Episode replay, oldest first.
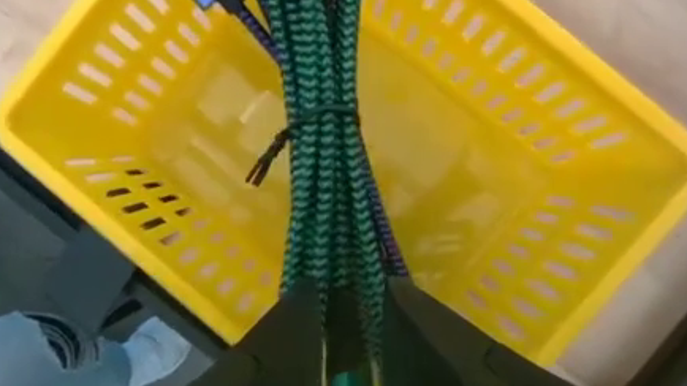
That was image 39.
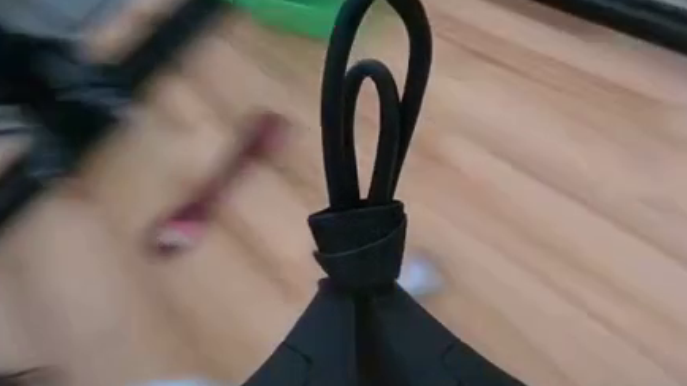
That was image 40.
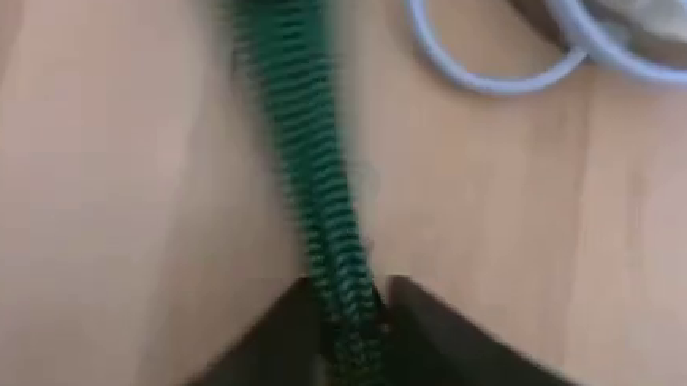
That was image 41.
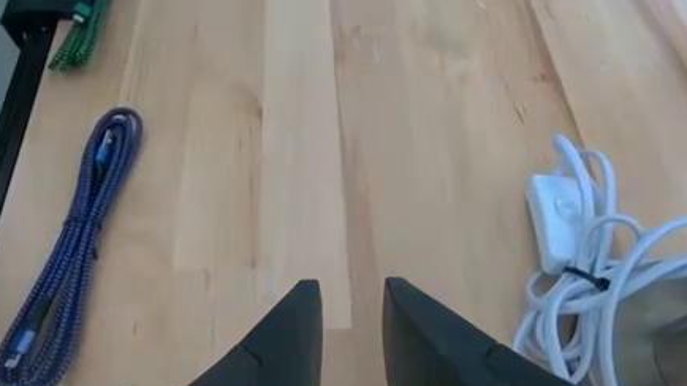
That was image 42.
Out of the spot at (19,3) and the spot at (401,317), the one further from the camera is the spot at (19,3).
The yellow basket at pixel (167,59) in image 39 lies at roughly 6.6 in from the camera.
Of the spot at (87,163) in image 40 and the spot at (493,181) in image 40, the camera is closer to the spot at (493,181) in image 40.
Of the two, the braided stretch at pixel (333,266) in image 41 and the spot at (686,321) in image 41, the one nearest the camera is the braided stretch at pixel (333,266) in image 41.
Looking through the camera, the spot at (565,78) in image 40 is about 15.5 in away.
